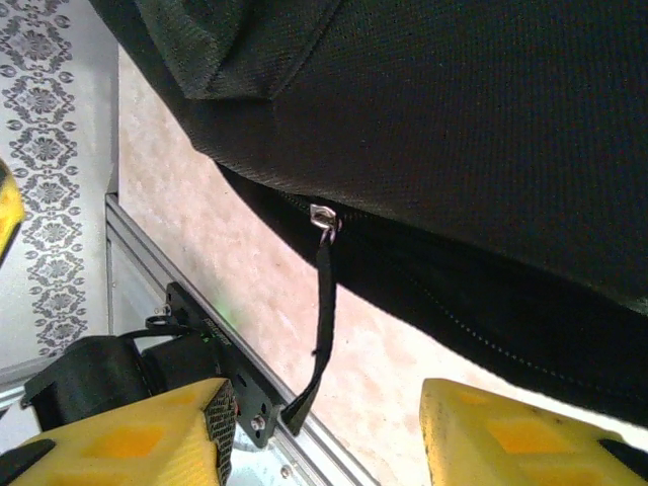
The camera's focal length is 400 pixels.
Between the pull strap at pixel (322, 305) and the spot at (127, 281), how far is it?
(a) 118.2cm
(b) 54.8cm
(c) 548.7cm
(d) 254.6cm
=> (b) 54.8cm
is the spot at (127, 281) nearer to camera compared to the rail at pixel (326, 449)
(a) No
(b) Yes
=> (a) No
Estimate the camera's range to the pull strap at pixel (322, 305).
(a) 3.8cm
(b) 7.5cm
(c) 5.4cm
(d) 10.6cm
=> (d) 10.6cm
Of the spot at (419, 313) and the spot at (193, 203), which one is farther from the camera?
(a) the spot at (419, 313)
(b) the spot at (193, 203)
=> (b) the spot at (193, 203)
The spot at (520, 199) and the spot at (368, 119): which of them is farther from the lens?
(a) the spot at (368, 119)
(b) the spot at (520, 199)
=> (a) the spot at (368, 119)
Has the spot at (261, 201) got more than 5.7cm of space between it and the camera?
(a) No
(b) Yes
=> (b) Yes
